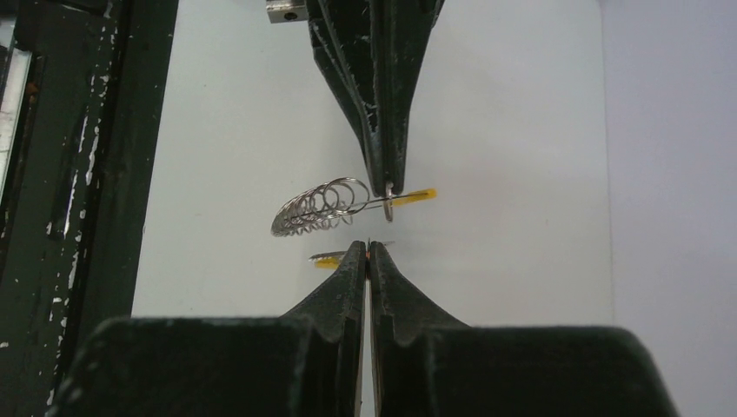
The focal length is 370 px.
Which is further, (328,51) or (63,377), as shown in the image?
(63,377)

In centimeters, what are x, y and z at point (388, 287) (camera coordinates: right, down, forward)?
(0.4, 2.1, 9.9)

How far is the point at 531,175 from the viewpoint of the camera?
1.830 ft

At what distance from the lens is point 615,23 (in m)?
0.688

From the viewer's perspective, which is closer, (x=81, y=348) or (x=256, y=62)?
(x=81, y=348)

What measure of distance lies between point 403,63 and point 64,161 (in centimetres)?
28.8

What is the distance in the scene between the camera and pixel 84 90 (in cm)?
29.4

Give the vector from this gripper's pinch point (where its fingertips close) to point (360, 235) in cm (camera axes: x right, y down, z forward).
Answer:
(-1.1, 1.2, 25.5)

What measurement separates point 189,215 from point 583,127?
24.78 inches

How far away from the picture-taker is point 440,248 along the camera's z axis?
0.457 metres

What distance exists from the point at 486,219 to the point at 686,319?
343 millimetres

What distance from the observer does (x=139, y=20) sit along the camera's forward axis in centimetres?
32.5

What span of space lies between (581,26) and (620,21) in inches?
3.05

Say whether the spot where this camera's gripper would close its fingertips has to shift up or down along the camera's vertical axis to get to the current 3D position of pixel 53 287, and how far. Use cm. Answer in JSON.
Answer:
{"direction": "down", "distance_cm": 4.1}

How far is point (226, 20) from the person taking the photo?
1.177 feet

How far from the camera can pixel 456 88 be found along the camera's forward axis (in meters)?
0.501

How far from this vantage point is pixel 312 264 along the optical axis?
1.229ft

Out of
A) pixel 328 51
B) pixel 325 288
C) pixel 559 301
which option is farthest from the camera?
pixel 559 301

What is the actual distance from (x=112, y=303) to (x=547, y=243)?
21.26 inches

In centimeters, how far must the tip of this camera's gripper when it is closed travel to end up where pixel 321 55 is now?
9.6

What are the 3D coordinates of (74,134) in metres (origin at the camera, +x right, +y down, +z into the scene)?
(-0.232, -0.058, 0.288)

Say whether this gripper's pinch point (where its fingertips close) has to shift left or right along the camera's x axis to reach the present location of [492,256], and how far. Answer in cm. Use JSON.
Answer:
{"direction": "right", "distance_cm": 16.3}

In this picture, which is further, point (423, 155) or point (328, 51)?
point (423, 155)

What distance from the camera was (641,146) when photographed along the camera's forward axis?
2.048ft

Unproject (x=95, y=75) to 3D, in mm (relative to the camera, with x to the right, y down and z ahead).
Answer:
(-223, -108, 298)

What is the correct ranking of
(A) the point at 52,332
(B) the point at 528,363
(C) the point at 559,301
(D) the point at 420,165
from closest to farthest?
(B) the point at 528,363 < (A) the point at 52,332 < (D) the point at 420,165 < (C) the point at 559,301

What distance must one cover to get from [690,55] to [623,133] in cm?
14.1
